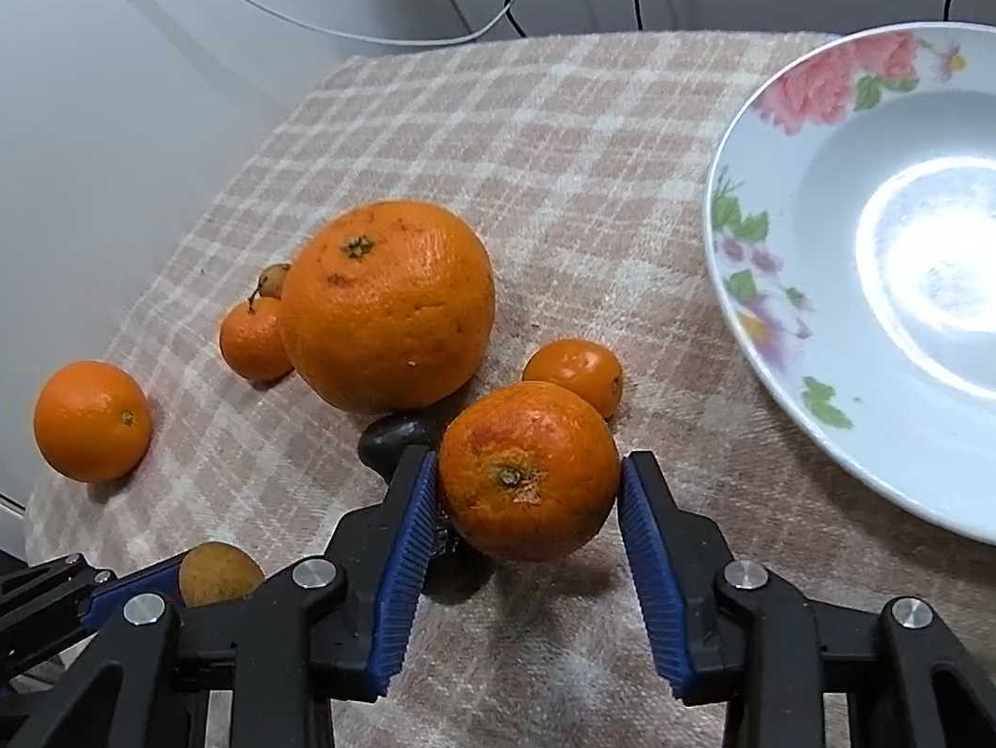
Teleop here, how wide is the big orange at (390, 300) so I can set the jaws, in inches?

2.6 in.

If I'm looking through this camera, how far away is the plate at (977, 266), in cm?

12.9 cm.

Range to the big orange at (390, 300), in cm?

15.8 cm.

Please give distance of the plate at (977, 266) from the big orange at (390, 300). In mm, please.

172 mm.

